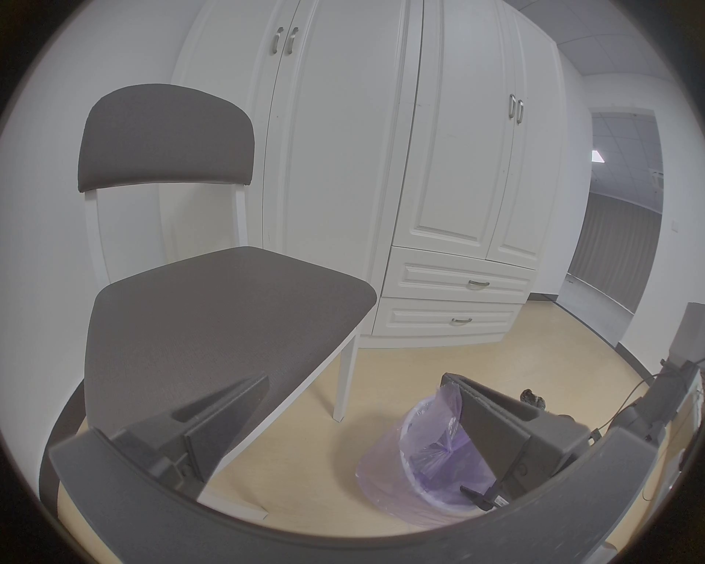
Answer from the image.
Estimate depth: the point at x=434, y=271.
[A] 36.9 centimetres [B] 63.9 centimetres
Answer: B
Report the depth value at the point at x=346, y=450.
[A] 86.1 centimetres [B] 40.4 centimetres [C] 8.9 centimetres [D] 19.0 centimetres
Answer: B
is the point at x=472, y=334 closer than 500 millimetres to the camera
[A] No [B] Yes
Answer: A
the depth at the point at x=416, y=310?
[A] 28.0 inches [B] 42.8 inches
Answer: A
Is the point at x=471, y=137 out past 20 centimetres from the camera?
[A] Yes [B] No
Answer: A
